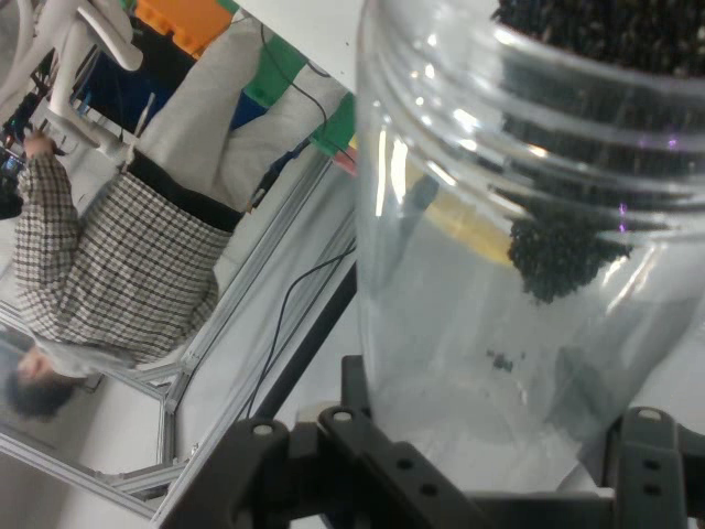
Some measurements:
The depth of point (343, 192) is 2.65 metres.
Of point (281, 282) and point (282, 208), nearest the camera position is point (281, 282).
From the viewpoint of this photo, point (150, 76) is 2.43 metres away.
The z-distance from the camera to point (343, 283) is 0.74 metres.
